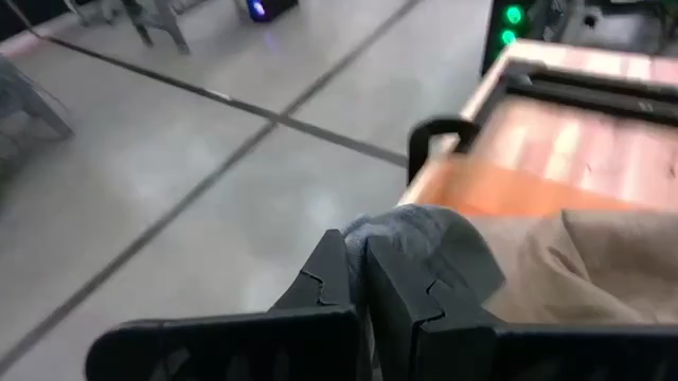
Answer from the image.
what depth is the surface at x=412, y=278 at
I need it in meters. About 0.07 metres
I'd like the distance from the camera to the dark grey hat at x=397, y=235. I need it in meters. About 0.11 metres
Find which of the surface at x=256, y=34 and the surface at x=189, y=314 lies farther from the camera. The surface at x=256, y=34
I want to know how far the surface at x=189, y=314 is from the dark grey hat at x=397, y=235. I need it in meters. About 1.46 metres
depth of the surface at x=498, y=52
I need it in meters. About 1.89 metres
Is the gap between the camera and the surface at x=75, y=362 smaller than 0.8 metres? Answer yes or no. No
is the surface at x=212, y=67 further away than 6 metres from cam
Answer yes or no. No
